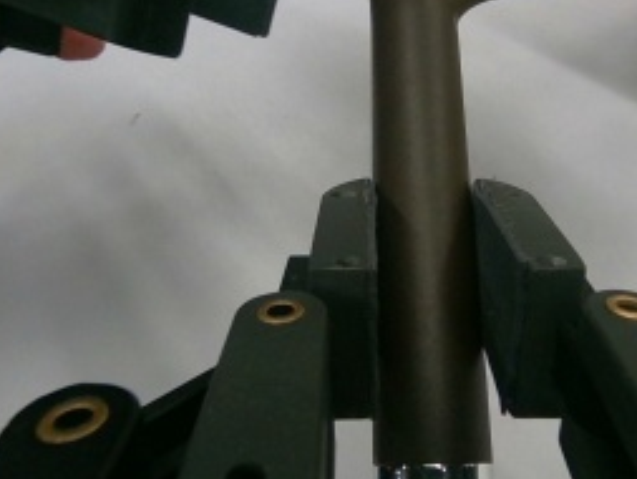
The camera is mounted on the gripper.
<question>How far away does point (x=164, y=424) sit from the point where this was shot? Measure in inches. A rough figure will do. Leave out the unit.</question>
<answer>3</answer>
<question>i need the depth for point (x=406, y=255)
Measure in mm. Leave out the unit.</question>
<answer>88</answer>
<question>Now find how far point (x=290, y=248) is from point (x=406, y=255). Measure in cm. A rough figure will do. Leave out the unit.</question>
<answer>14</answer>
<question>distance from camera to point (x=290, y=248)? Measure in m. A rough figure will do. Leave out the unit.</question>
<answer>0.23</answer>
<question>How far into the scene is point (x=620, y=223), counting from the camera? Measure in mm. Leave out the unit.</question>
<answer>182</answer>
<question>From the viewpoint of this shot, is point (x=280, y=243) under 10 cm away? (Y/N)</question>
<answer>N.</answer>
